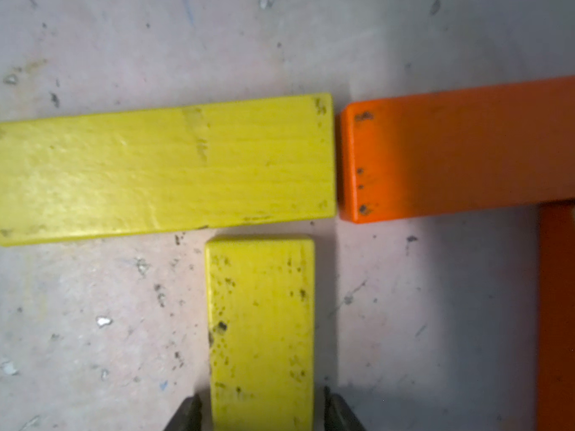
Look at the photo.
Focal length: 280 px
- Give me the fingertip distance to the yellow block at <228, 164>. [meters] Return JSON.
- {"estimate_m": 0.074}
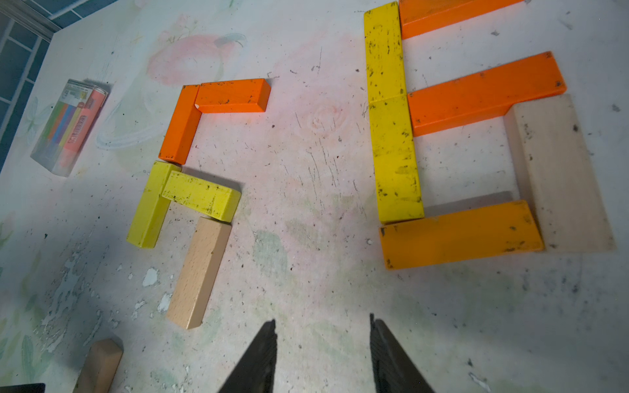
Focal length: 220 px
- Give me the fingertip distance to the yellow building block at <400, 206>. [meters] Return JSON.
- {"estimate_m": 0.095}
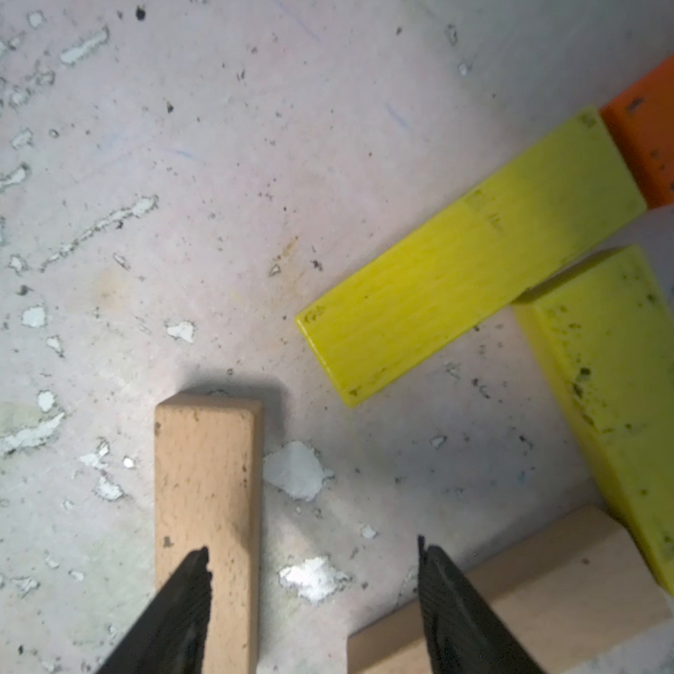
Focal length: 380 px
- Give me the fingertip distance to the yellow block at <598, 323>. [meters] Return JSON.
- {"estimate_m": 0.094}
